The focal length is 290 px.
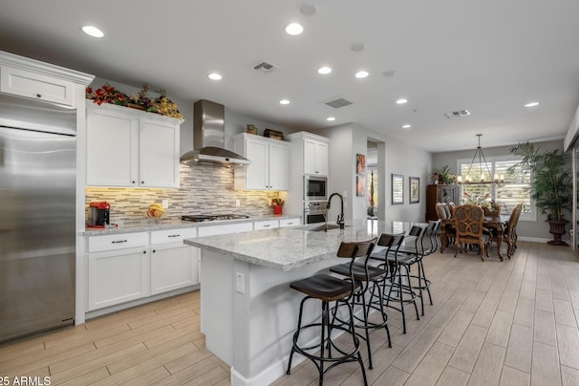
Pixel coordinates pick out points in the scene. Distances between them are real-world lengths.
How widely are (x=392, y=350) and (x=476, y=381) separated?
1.94ft

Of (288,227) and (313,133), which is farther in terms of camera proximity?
(313,133)

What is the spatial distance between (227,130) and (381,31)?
2.99 metres

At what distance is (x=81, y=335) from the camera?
2.66 metres

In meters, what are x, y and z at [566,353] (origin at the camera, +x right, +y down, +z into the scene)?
(2.24, 1.31, 2.39)

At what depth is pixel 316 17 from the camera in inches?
94.3

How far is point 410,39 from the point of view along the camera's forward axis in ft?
8.93

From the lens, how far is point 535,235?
26.0ft

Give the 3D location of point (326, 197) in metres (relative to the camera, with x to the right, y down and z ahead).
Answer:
(0.73, 0.09, 5.82)

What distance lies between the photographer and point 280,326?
2.12 metres

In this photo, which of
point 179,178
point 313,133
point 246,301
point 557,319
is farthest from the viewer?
point 313,133

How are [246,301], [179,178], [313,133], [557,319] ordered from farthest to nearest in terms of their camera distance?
[313,133], [179,178], [557,319], [246,301]

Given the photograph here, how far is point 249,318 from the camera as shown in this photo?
1.91m

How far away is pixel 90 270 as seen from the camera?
2944 millimetres

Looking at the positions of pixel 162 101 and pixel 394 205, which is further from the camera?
pixel 394 205

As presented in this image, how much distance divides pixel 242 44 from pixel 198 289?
9.92 feet

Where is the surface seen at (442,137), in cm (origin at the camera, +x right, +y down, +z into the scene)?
(366, -133, 705)

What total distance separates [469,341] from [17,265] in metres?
3.95

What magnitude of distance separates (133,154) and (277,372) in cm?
286

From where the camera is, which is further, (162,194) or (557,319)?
(162,194)

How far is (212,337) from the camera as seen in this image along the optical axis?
2.36 m

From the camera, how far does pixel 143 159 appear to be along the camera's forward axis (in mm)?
3595

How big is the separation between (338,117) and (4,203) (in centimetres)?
456
